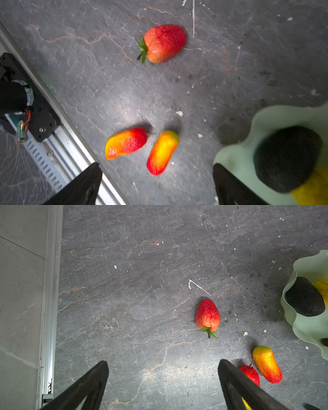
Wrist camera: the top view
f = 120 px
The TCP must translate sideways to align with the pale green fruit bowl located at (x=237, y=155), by 129 millimeters right.
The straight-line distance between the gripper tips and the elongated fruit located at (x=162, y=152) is 95 millimeters.
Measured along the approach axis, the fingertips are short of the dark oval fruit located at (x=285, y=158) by 40 millimeters.
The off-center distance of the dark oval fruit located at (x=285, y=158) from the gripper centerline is 167 millimeters right.
